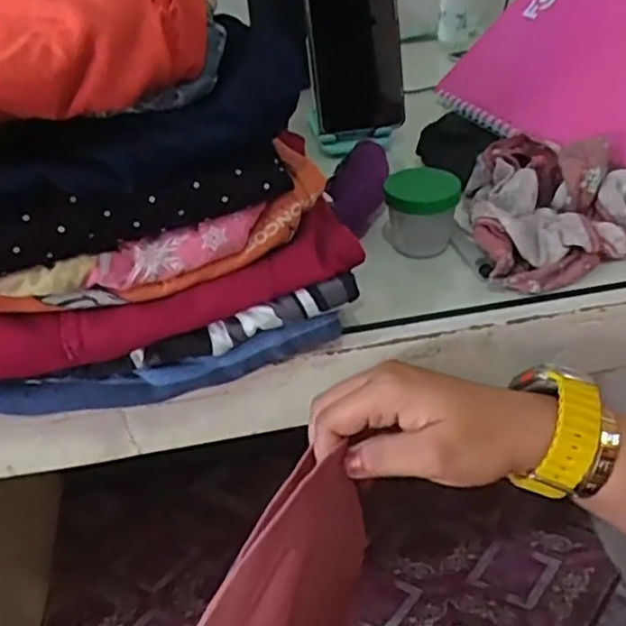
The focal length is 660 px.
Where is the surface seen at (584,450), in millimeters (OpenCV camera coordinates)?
(144, 73, 350)

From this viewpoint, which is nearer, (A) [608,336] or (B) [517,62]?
(A) [608,336]

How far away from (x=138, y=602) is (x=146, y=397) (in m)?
0.84

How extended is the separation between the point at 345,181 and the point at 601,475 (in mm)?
270

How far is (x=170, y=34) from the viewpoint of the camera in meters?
0.26

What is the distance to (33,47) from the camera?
10.05 inches

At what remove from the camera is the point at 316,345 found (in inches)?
14.85

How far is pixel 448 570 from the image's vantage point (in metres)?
1.10

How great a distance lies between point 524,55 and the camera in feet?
2.01

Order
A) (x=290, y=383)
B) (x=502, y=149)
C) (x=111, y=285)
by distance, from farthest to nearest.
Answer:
(x=502, y=149) > (x=290, y=383) > (x=111, y=285)

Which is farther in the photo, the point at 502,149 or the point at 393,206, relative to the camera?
the point at 502,149

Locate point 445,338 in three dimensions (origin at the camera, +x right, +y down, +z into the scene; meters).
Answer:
(0.079, 0.015, 0.394)

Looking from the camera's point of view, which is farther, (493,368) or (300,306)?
(493,368)

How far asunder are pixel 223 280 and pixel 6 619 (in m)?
0.86

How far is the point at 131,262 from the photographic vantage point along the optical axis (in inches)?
12.58

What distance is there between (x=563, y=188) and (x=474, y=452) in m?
0.20

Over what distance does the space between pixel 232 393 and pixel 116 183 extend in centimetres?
15.1

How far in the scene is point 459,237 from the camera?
45.7 centimetres

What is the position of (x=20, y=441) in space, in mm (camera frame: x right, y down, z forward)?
(-172, 75, 392)

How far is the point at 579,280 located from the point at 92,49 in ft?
1.02

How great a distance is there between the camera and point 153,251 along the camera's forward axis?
0.32 metres

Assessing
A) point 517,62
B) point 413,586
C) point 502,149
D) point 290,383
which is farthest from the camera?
point 413,586

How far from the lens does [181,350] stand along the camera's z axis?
35.1 cm
